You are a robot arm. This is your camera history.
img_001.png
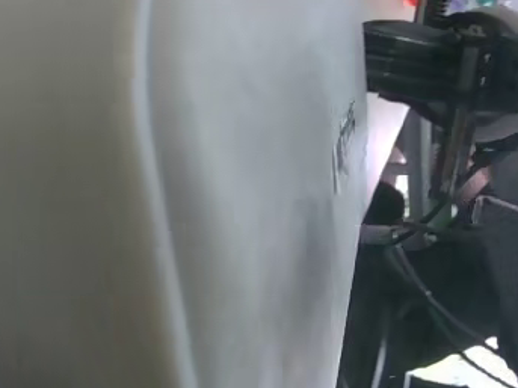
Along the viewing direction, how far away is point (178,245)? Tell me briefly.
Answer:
Somewhere near 2.3 inches.
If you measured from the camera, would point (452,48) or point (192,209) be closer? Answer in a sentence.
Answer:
That would be point (192,209).
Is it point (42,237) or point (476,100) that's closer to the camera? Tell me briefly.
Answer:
point (42,237)
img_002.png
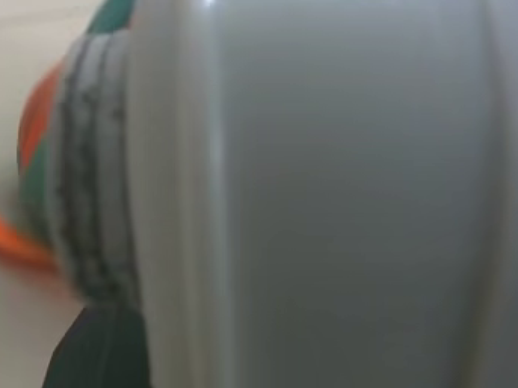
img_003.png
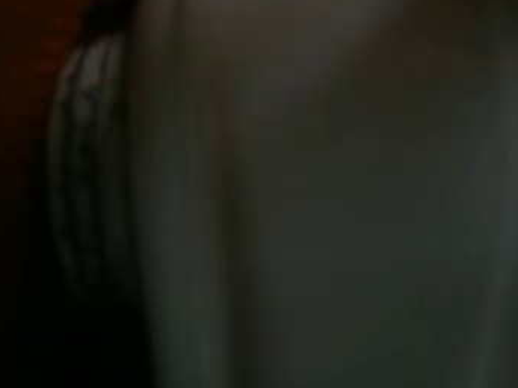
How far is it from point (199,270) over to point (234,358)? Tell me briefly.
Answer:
Estimated: 0.4 inches.
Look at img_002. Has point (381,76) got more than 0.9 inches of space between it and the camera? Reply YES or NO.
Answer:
YES.
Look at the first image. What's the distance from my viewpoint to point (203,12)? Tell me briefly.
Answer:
Around 2.4 inches.
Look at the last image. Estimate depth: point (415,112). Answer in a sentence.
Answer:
It's 2.4 inches away.
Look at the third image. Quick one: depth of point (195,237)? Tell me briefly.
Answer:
2.3 inches.
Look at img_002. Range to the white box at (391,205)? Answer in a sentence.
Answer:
The white box at (391,205) sits about 2.0 inches away.
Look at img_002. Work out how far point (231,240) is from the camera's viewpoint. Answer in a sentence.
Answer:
It's roughly 1.9 inches from the lens.
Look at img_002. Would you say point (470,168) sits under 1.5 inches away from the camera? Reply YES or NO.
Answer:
NO.
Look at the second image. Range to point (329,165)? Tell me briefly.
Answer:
About 2.0 inches.
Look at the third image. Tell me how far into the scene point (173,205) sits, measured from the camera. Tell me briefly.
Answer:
Looks like 2.3 inches.
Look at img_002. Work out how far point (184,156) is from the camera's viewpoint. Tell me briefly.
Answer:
Estimated at 1.9 inches.
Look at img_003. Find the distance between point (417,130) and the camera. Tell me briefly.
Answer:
Somewhere near 2.4 inches.
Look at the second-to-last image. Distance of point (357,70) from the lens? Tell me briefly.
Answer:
Roughly 2.0 inches from the viewpoint.
